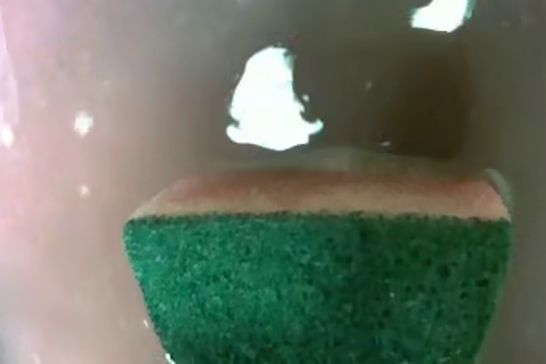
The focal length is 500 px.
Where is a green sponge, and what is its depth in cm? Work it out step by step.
Position in the image: (316, 313)
Edges: (163, 345), (481, 345)
Span in the image = 481 - 163 = 318 px
True span ≈ 5.0 cm
Distance = focal length * true span / span in the image = 500 * 5.0 / 318 = 7.9 cm
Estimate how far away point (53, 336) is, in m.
0.106
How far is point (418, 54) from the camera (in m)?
0.082
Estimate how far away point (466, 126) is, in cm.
8.6
